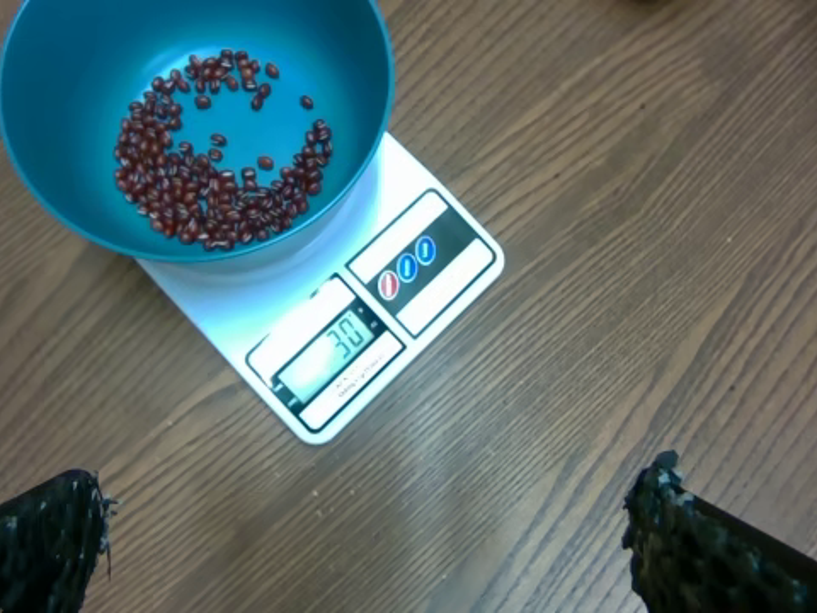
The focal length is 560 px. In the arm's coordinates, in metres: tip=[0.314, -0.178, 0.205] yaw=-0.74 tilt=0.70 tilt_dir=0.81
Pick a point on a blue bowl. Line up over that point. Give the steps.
Blue bowl: pixel (89, 48)
Going straight down, the gripper lands at: (361, 463)
Error right in the picture ≈ -0.137 m
Error up in the picture ≈ 0.196 m
Picture right, in the arm's axes = (cos(yaw), sin(yaw)) = (cos(-0.74), sin(-0.74)) = (0.738, -0.674)
Picture up, in the arm's axes = (-sin(yaw), cos(yaw)) = (0.674, 0.738)
Move = error right * picture right + error up * picture up = -0.137 * (0.738, -0.674) + 0.196 * (0.674, 0.738) = (0.031, 0.237) m
New position = tip + move = (0.314, -0.178) + (0.031, 0.237) = (0.345, 0.059) m
Distance to move = sqrt(0.031^2 + 0.237^2) = 0.239 m
Lined up before moving (within 0.02 m)? 0.239 >= 0.02, so no
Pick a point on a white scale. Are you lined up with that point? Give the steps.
White scale: pixel (324, 309)
Going straight down, the gripper lands at: (361, 463)
Error right in the picture ≈ -0.021 m
Error up in the picture ≈ 0.081 m
Picture right, in the arm's axes = (cos(yaw), sin(yaw)) = (cos(-0.74), sin(-0.74)) = (0.738, -0.674)
Picture up, in the arm's axes = (-sin(yaw), cos(yaw)) = (0.674, 0.738)
Move = error right * picture right + error up * picture up = -0.021 * (0.738, -0.674) + 0.081 * (0.674, 0.738) = (0.039, 0.074) m
New position = tip + move = (0.314, -0.178) + (0.039, 0.074) = (0.353, -0.104) m
Distance to move = sqrt(0.039^2 + 0.074^2) = 0.084 m
Lined up (within 0.02 m)? 0.084 >= 0.02, so no
